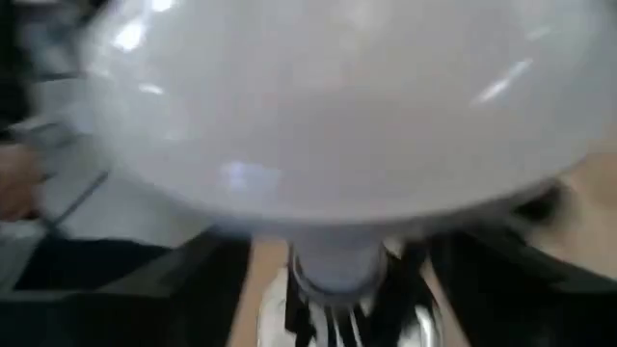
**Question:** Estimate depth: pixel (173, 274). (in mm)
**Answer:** Around 63 mm.

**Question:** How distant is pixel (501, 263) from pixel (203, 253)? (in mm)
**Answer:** I'd say 67 mm.

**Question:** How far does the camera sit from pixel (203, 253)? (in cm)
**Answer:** That's 7 cm.

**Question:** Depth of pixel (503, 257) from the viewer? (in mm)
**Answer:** It's about 69 mm away.

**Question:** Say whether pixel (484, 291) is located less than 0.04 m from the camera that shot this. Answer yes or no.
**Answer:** No

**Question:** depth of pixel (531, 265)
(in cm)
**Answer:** Maybe 7 cm.

